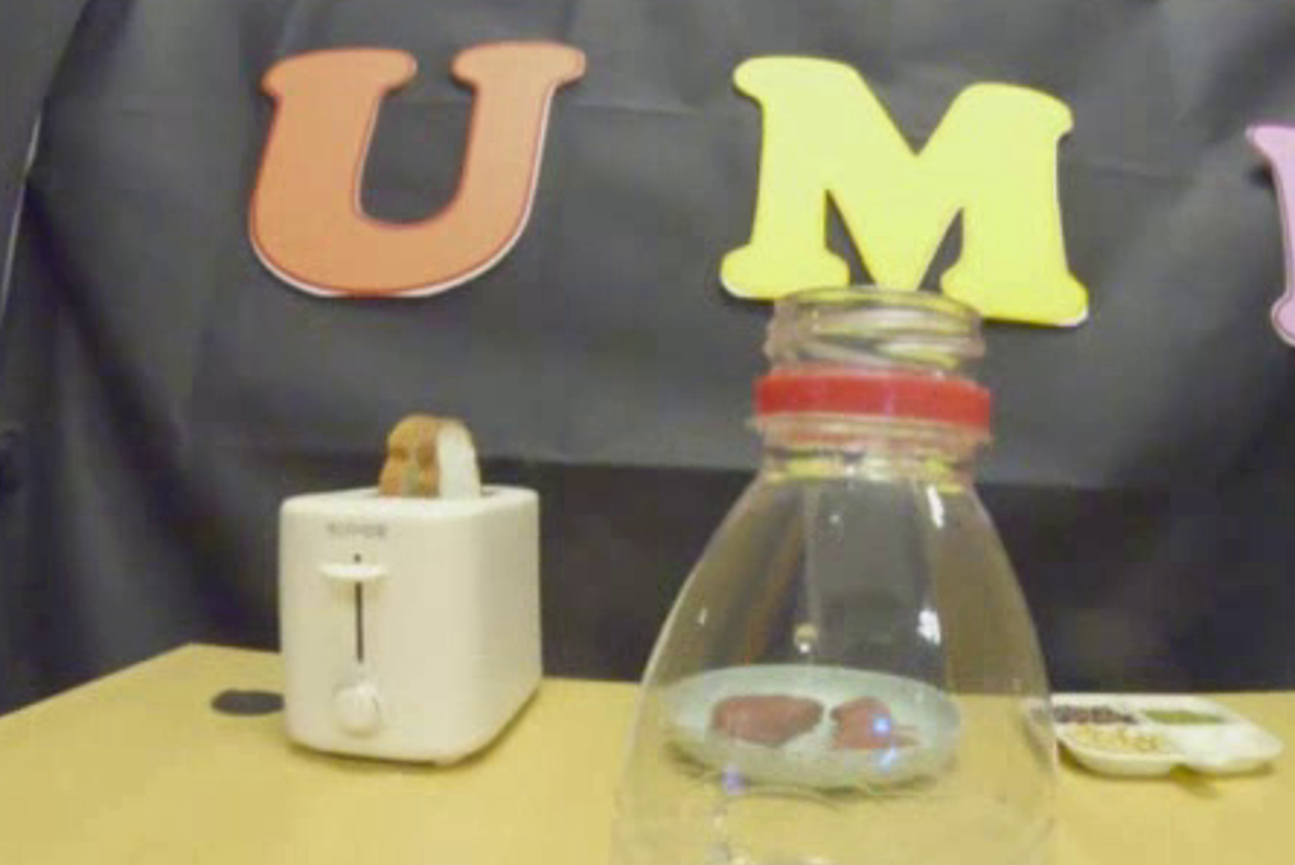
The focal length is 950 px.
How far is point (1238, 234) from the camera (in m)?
0.874
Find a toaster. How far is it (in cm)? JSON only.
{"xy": [408, 572], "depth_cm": 49.4}
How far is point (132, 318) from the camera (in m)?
0.719
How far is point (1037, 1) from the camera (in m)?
0.850
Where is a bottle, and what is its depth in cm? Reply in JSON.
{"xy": [848, 761], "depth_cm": 10.9}
